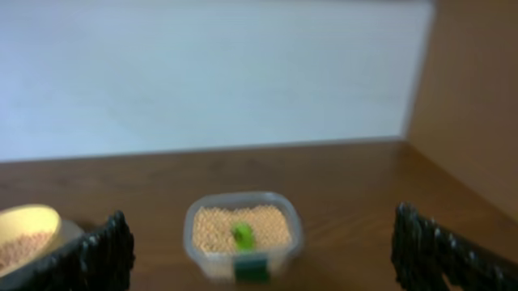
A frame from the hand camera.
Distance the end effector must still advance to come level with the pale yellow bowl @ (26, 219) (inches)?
8.7
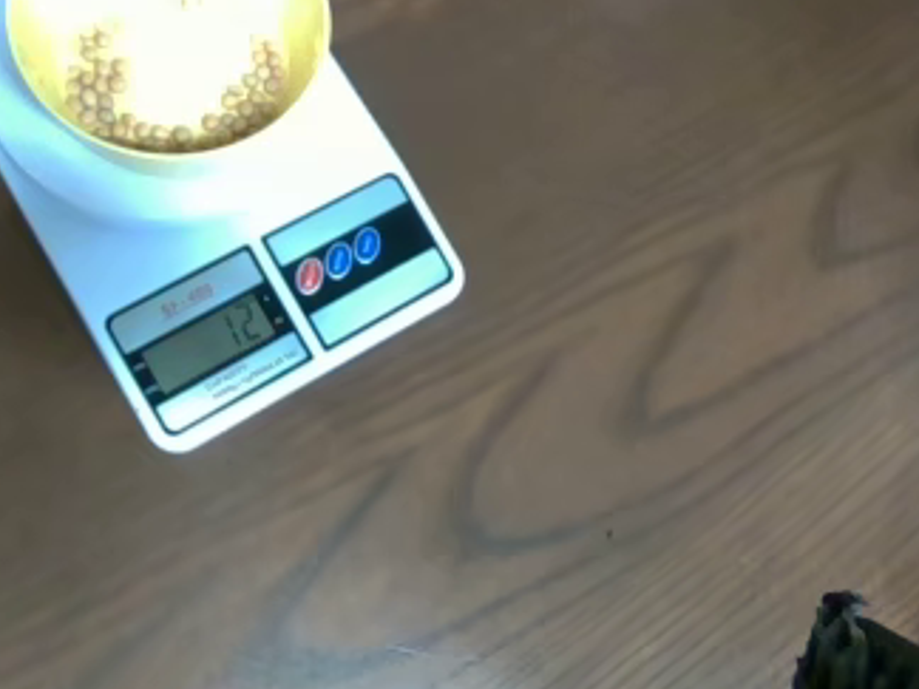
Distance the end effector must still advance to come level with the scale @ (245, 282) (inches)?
11.1
